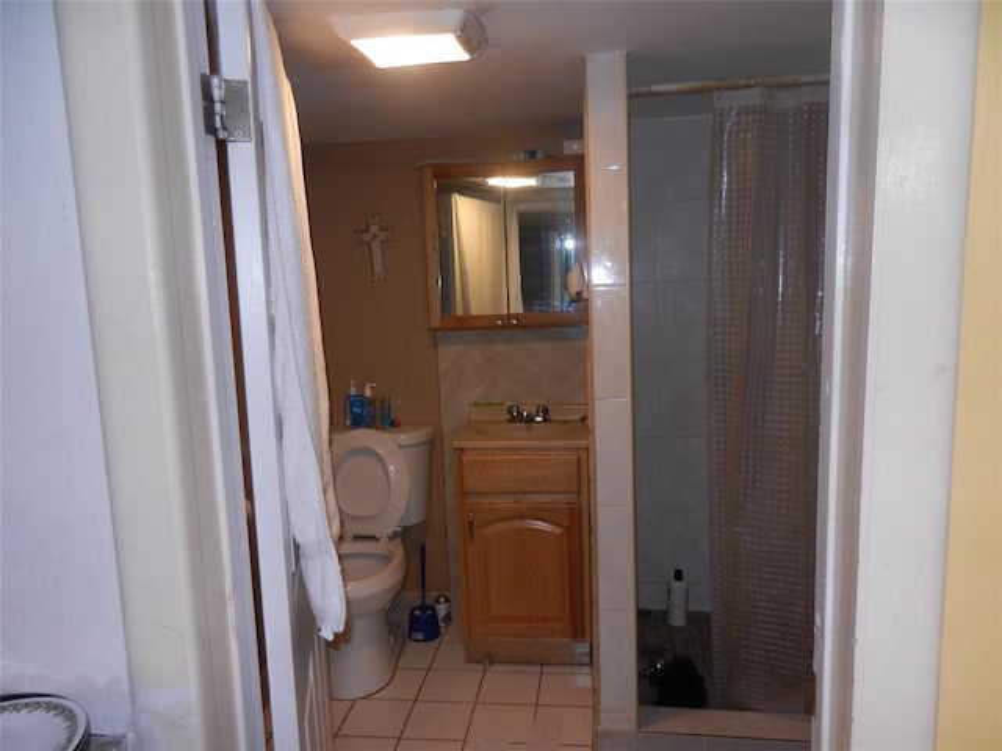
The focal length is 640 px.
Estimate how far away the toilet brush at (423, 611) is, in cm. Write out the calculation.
Edges: (424, 542), (423, 643)
Actual size across the line of sight ≈ 40.4 cm
Size in pixels = √((424 − 423)² + (643 − 542)²) = 101 px
Depth = focal length × actual size ÷ size in pixels = 640 × 40.4 ÷ 101 = 256.0 cm
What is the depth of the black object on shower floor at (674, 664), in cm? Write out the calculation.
Edges: (664, 611), (664, 706)
Actual size across the line of sight ≈ 33.1 cm
Size in pixels = 706 − 611 = 95 px
Depth = focal length × actual size ÷ size in pixels = 640 × 33.1 ÷ 95 = 223.0 cm
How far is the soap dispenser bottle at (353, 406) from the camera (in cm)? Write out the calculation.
Edges: (354, 380), (352, 427)
Actual size across the line of sight ≈ 19.2 cm
Size in pixels = √((354 − 352)² + (427 − 380)²) = 47 px
Depth = focal length × actual size ÷ size in pixels = 640 × 19.2 ÷ 47 = 261.4 cm
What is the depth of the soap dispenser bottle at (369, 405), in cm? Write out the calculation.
Edges: (369, 382), (370, 427)
Actual size across the line of sight ≈ 18.4 cm
Size in pixels = √((370 − 369)² + (427 − 382)²) = 45 px
Depth = focal length × actual size ÷ size in pixels = 640 × 18.4 ÷ 45 = 261.7 cm
